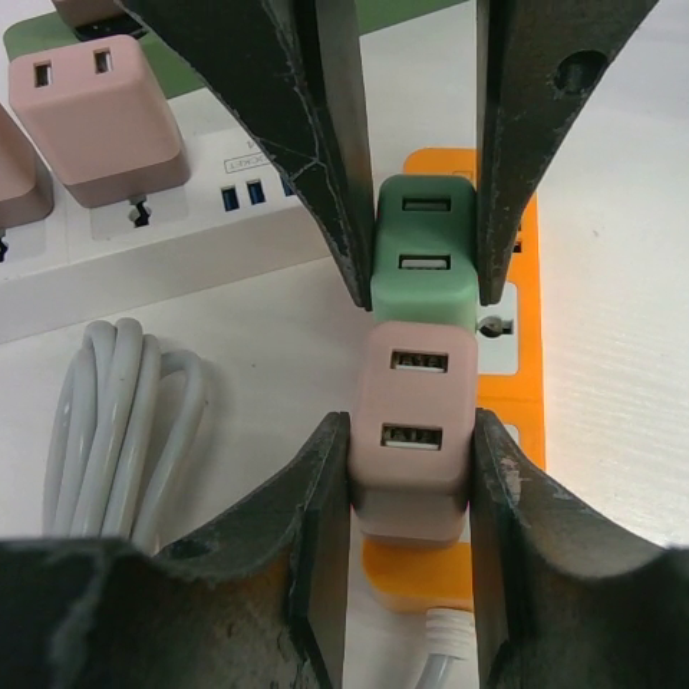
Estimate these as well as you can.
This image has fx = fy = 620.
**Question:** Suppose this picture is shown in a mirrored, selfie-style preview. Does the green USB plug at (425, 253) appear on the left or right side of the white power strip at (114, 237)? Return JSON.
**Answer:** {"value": "left"}

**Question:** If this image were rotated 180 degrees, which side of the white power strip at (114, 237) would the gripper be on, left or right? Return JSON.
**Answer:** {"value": "left"}

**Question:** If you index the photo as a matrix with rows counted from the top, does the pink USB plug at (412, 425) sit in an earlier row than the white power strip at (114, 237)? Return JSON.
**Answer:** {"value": "no"}

